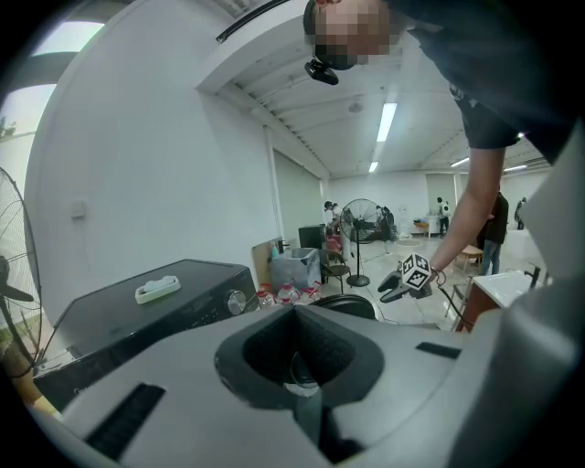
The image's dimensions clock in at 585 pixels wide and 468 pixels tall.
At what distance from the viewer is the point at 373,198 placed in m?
4.95

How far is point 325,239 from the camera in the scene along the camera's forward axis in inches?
104.30

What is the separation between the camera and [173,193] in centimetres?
82.0

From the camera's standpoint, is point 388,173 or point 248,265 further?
point 388,173

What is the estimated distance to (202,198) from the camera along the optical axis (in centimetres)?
104.8

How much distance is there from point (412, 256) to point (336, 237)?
12.179 ft

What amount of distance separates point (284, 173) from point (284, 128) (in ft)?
2.83

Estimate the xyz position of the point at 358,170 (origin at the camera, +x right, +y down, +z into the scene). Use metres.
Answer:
(2.646, -2.576, 4.819)

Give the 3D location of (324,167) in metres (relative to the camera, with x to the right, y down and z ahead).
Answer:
(1.256, -2.563, 4.799)

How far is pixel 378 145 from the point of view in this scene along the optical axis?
293.5 cm

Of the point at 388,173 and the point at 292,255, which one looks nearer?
the point at 292,255

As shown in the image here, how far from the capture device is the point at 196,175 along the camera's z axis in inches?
39.05

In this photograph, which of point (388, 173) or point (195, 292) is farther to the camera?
point (388, 173)

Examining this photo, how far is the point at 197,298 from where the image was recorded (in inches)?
10.43

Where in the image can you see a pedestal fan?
[363, 220]

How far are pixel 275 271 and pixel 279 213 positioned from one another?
897mm

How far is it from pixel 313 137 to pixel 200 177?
2738 millimetres

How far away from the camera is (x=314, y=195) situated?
14.859 feet
